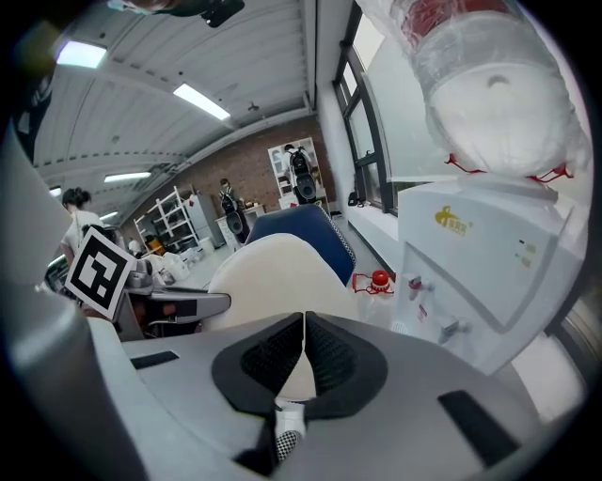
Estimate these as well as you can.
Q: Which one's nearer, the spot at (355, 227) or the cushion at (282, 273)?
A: The cushion at (282, 273)
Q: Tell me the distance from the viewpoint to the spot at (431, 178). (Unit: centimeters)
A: 83.2 cm
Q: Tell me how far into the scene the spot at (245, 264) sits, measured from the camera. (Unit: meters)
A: 0.203 m
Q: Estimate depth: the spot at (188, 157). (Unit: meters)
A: 3.156 m
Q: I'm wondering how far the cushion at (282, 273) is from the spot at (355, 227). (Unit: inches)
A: 86.4 in
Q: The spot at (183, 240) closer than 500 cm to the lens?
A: Yep
